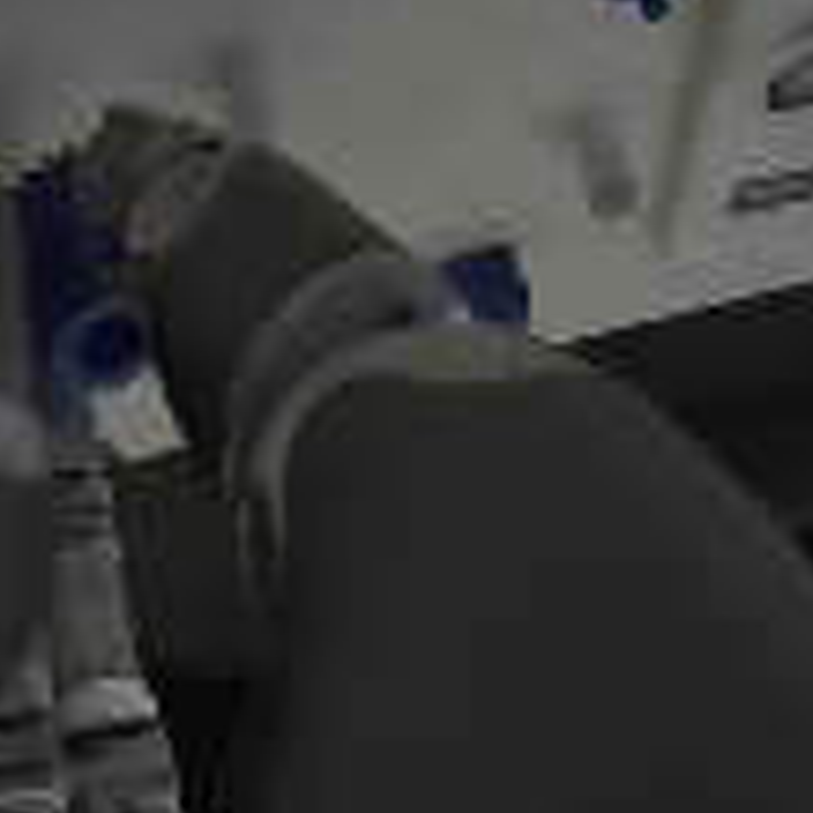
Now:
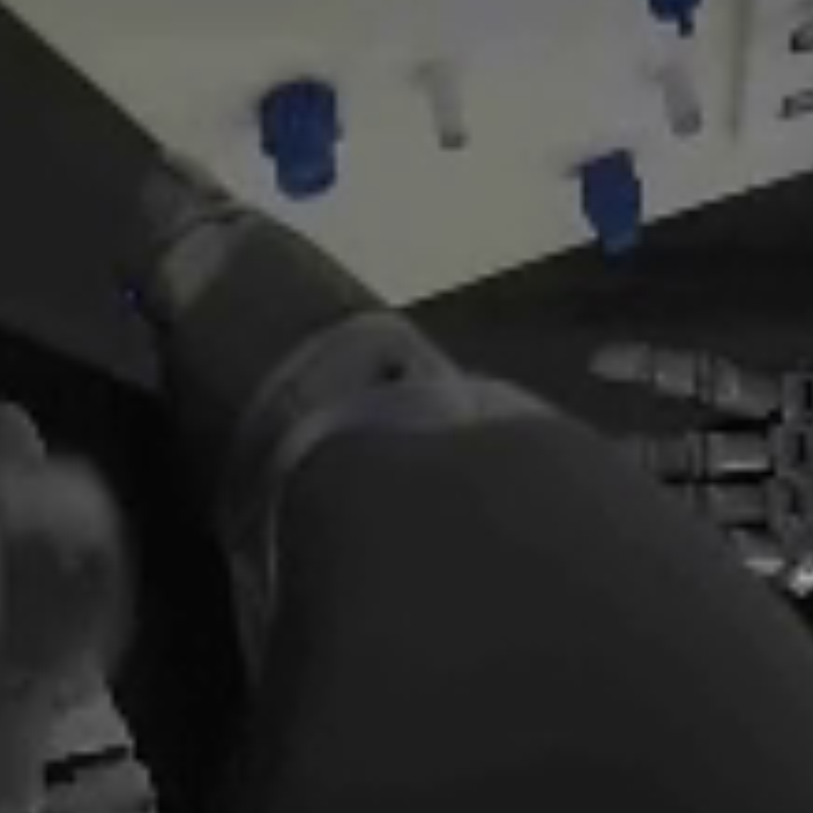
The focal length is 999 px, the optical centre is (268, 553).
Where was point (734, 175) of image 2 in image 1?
[654, 294]
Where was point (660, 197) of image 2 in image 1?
[554, 314]
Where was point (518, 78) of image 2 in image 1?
[365, 99]
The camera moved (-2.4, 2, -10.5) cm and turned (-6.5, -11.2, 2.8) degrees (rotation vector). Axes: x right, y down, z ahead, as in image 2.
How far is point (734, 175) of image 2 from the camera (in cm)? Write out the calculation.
Match in image 1: (654, 294)
Lens distortion: too large to triangulate
Estimated depth ≈ 33.9 cm
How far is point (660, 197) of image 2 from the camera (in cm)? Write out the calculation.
Match in image 1: (554, 314)
Lens distortion: too large to triangulate
Estimated depth ≈ 35.2 cm
